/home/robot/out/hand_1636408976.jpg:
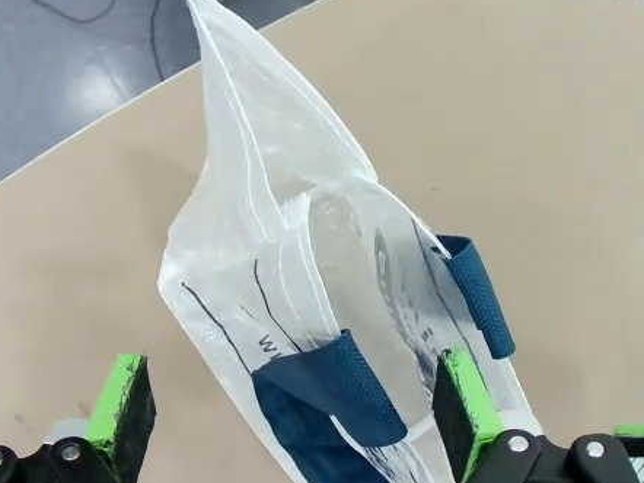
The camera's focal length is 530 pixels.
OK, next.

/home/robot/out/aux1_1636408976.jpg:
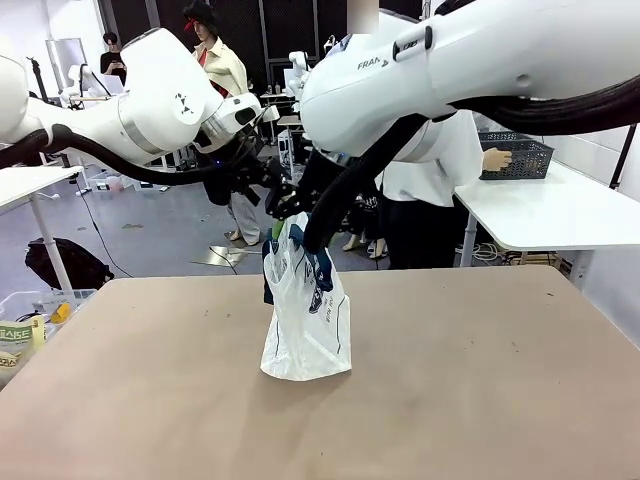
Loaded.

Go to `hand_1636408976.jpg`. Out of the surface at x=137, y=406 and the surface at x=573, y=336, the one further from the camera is the surface at x=573, y=336.
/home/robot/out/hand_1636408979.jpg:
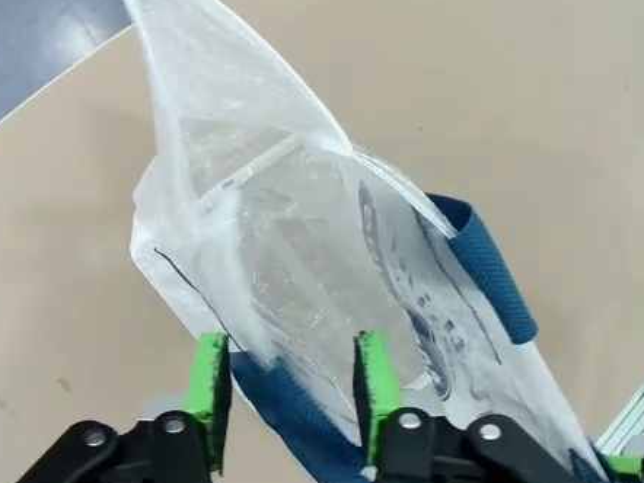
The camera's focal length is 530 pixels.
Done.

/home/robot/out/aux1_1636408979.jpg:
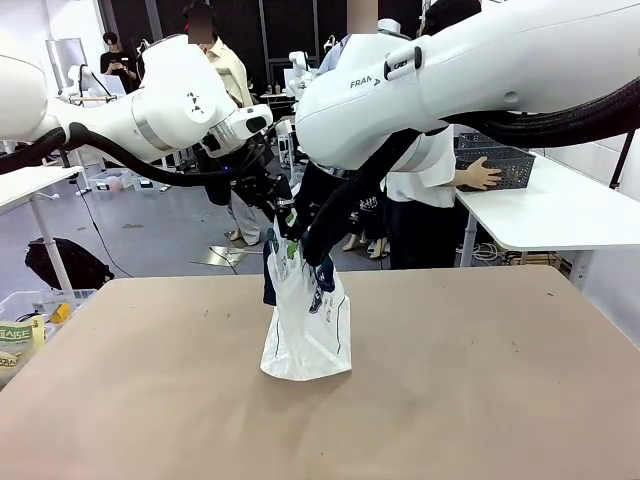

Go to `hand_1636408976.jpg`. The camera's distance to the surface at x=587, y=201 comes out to 51.6 centimetres.
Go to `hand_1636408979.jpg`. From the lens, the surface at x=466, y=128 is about 44.3 centimetres away.
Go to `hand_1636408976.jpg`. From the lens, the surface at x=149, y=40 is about 126.5 centimetres away.
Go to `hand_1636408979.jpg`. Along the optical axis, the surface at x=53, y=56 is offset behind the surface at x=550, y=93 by 65.3 centimetres.
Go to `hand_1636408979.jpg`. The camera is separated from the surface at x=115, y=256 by 37.0 centimetres.
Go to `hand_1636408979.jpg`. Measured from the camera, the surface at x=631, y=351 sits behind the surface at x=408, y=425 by 39.6 centimetres.
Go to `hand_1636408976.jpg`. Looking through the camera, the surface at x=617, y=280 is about 51.6 centimetres away.
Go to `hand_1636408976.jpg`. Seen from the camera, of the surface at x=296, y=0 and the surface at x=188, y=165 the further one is the surface at x=296, y=0.
